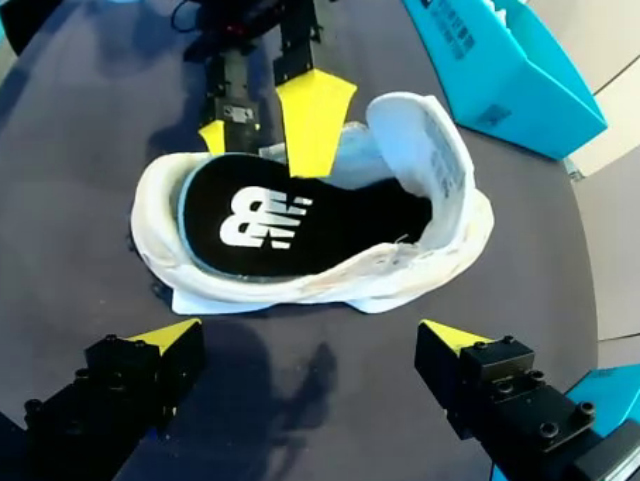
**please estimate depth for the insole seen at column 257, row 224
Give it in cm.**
14.5 centimeters.

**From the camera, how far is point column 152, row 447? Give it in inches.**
6.4 inches.

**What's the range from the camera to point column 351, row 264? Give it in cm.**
13.5 centimeters.

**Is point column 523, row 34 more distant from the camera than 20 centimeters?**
Yes.

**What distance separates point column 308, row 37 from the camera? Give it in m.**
0.098 meters.

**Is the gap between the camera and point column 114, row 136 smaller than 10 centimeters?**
No.

